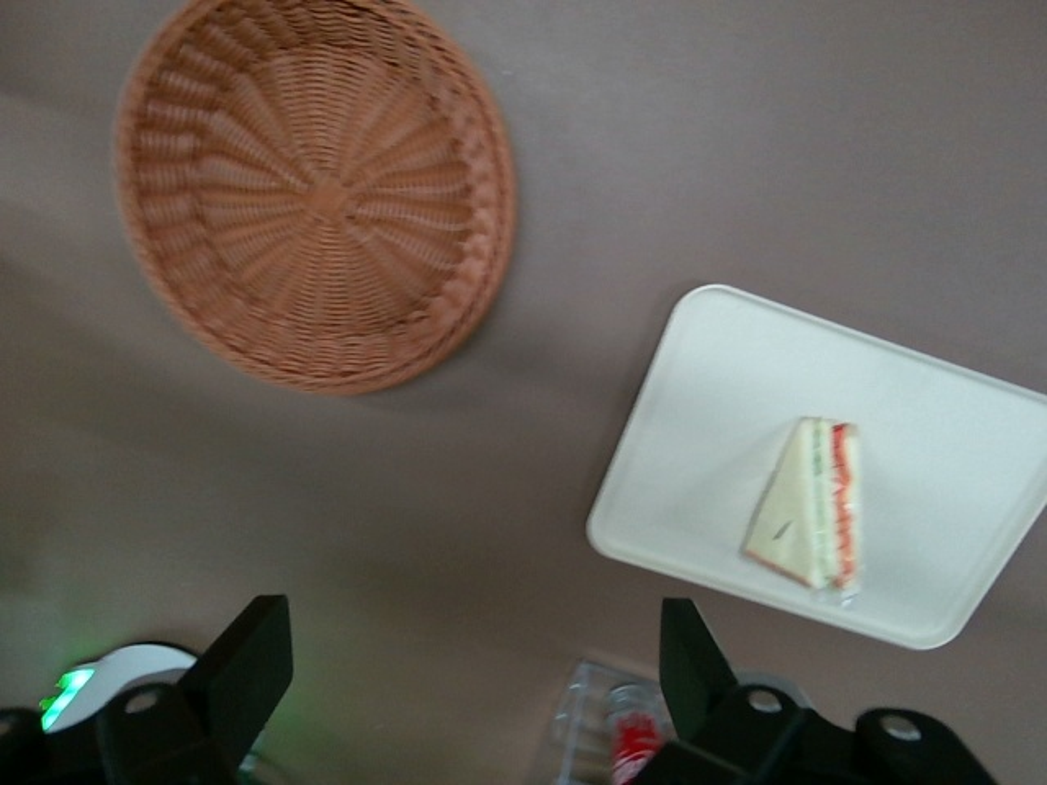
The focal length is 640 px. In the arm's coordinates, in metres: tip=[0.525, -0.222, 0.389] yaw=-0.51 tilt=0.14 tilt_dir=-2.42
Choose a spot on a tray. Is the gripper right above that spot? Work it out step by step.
Tray: pixel (722, 408)
Spot straight below the gripper: (531, 329)
Offset right in the picture ≈ 0.166 m
Offset up in the picture ≈ -0.069 m
Picture right, in the arm's axes = (cos(yaw), sin(yaw)) = (cos(-0.51), sin(-0.51)) = (0.873, -0.488)
Picture up, in the arm's axes = (-sin(yaw), cos(yaw)) = (0.488, 0.873)
Move = offset right · picture right + offset up · picture up = 0.166 · (0.873, -0.488) + (-0.069) · (0.488, 0.873) = (0.111, -0.141) m
Goal = tip + move = (0.525, -0.222) + (0.111, -0.141) = (0.636, -0.363) m
Length of the move = √(0.111² + (-0.141)²) = 0.179 m
Lined up (within 0.02 m)? 0.179 ≥ 0.02, so no
